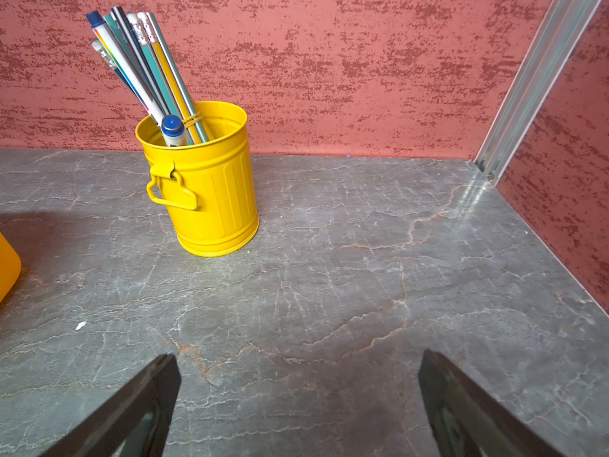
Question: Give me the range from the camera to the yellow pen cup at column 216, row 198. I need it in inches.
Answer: I'd estimate 8.7 in.

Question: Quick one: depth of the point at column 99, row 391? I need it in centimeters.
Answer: 17.7 cm, roughly.

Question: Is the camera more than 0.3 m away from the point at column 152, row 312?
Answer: nope

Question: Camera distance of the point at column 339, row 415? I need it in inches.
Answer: Looks like 6.9 in.

